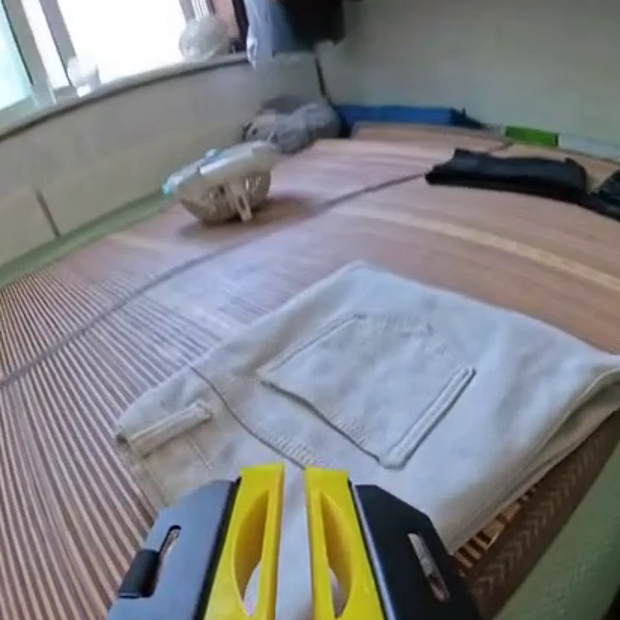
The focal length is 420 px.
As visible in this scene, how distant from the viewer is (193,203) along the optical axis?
4.620 feet

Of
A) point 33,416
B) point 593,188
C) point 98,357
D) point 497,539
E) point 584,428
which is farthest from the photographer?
point 593,188

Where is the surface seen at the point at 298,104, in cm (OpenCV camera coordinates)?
(-5.3, -126.5, 254.2)

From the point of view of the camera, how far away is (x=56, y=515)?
0.415 m

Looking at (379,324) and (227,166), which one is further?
(227,166)

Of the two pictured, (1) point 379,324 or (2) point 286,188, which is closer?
(1) point 379,324

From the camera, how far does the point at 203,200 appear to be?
4.542 ft

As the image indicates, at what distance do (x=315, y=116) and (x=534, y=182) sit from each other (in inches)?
59.73

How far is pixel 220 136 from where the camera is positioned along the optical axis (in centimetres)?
238.5

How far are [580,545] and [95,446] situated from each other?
602mm

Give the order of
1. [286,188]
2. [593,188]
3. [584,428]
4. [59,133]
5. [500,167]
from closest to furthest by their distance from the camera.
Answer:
[584,428]
[593,188]
[500,167]
[286,188]
[59,133]

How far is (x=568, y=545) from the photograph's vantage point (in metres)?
0.324

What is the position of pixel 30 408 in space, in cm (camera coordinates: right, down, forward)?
(-49.7, 14.1, 64.6)

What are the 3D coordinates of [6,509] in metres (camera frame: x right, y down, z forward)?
(-0.415, 0.235, 0.436)

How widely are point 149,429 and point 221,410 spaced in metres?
0.076

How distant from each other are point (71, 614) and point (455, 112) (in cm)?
238.3

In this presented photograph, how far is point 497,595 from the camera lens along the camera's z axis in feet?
0.942

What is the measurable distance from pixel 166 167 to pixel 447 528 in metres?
2.322

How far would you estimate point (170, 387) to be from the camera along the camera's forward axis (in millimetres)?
422

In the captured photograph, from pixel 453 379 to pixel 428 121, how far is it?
205.9 cm

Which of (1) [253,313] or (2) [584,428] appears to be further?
(1) [253,313]

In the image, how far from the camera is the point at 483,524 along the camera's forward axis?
320 millimetres

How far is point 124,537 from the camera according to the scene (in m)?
0.373
